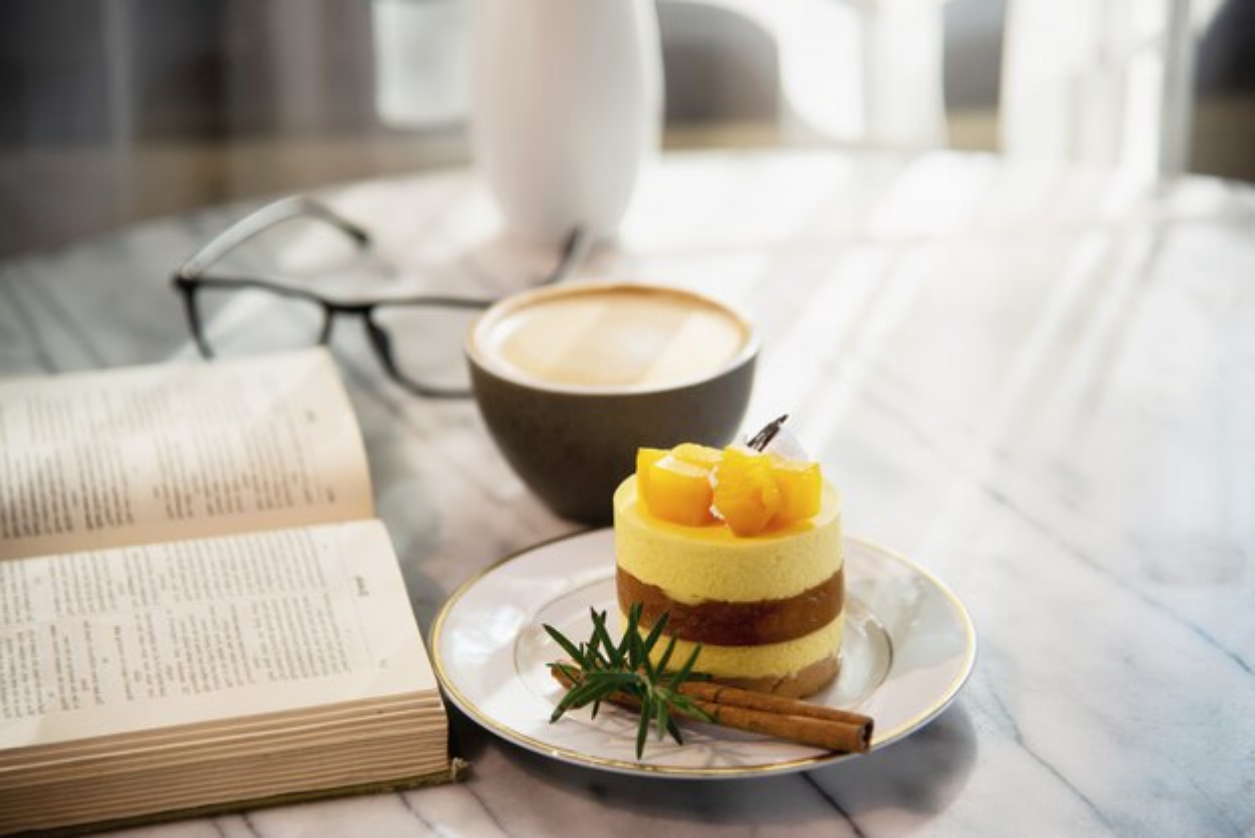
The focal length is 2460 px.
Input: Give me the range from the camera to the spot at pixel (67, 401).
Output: I'd say 88.6cm.
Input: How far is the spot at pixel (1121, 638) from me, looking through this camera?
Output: I'd say 76.2cm.
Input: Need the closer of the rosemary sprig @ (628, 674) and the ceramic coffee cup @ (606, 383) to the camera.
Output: That's the rosemary sprig.
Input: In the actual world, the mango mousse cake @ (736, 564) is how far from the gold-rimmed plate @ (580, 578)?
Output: The distance is about 10.1cm.
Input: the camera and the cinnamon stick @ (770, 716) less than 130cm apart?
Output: Yes.
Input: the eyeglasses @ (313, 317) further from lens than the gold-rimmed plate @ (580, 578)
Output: Yes.
